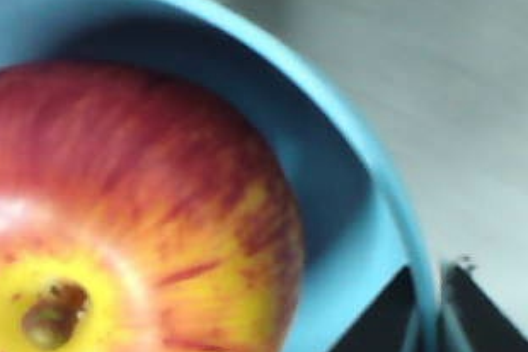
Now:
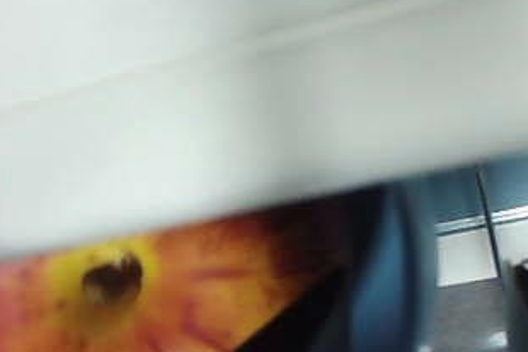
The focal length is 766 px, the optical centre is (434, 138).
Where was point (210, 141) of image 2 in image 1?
out of view
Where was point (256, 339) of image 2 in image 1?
on the gripper
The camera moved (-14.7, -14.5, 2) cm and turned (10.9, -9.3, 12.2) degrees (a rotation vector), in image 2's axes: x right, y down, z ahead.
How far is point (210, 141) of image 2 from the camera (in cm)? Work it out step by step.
In image 1: out of view, so can't triangulate
Depth ≈ 5.5 cm
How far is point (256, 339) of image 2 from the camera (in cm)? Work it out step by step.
In image 1: it moves with the camera, so can't triangulate
Depth ≈ 10.0 cm
